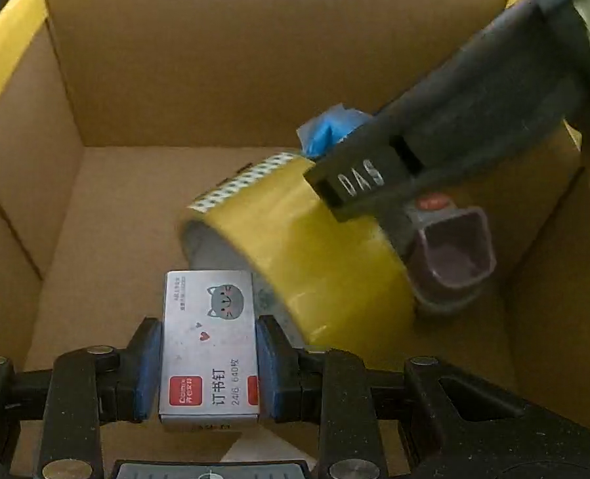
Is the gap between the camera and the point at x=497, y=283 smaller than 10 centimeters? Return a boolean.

False

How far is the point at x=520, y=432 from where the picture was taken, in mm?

Approximately 70 millimeters

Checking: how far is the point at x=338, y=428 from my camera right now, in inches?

Approximately 2.9 inches

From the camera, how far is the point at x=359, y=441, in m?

Approximately 0.071 meters

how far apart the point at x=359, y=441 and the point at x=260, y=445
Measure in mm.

Approximately 128 millimeters

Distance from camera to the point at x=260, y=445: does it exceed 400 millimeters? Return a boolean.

False

